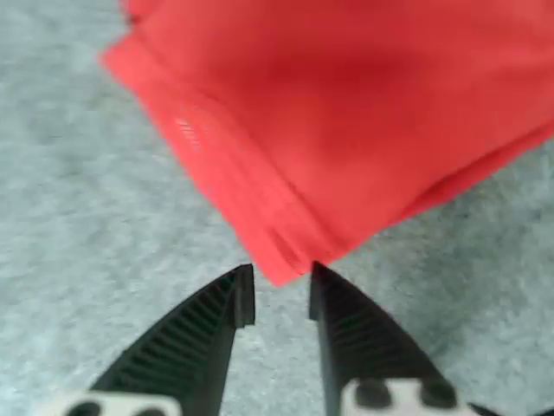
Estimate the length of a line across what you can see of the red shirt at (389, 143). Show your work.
Real span: about 17.9 cm
Opposite edges: (168, 143), (541, 143)
Span in pixels = 541 - 168 = 373 px
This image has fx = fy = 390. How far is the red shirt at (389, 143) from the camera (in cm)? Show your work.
Distance from the camera = focal length * real span / span in pixels = 390 * 17.9 / 373 = 18.7 cm
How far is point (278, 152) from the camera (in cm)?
19.3
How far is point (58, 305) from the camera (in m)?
0.223
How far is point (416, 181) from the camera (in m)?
0.192
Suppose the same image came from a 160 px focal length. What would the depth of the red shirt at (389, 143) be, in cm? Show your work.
Distance from the camera = focal length * real span / span in pixels = 160 * 17.9 / 373 = 7.7 cm
